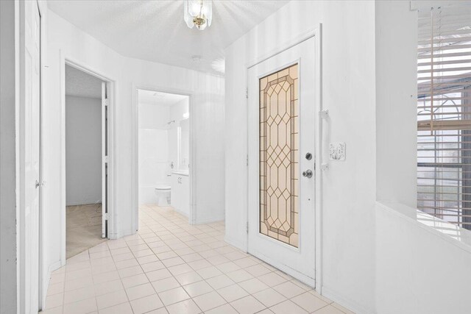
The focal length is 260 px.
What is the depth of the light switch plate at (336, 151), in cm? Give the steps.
Opposite edges: (337, 142), (337, 160)
Physical size ≈ 13.9 cm
Apparent size = 160 - 142 = 18 px
Distance from the camera = focal length · physical size / apparent size = 260 · 13.9 / 18 = 200.8 cm
